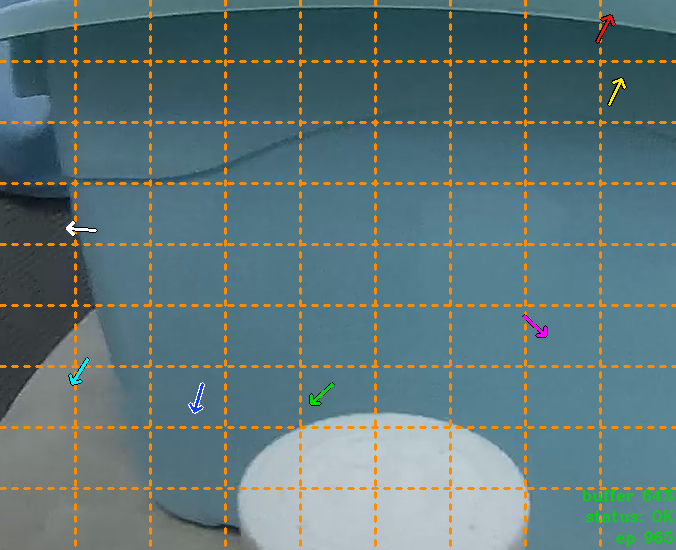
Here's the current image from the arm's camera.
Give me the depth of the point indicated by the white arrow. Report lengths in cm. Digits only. 85.4
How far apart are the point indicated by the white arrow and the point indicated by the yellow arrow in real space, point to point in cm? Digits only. 82.6
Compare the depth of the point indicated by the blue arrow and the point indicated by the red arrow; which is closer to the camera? point indicated by the red arrow
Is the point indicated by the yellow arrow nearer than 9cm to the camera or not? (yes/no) no
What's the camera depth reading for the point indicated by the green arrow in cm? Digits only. 19.7
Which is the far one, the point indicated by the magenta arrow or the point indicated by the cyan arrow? point indicated by the cyan arrow
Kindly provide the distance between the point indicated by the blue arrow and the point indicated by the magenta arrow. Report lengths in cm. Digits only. 11.1
